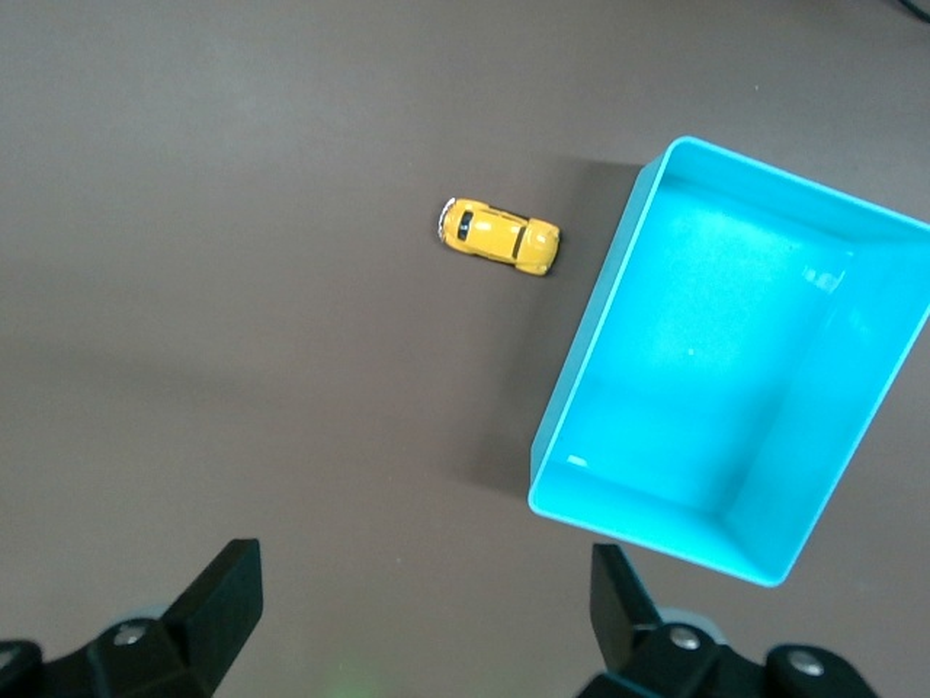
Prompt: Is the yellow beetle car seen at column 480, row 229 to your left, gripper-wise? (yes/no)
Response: no

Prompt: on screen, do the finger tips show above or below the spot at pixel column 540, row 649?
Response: In the image, the finger tips are above the spot at pixel column 540, row 649.

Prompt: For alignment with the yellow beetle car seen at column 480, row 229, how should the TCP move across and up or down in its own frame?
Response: It's 2.4 cm to the right and 12.8 cm up in the gripper's frame.

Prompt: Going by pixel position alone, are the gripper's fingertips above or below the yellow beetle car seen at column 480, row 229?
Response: The gripper's fingertips appear below the yellow beetle car seen at column 480, row 229 in the camera image.

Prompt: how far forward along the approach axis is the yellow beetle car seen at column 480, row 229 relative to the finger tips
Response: Still 34.9 cm.

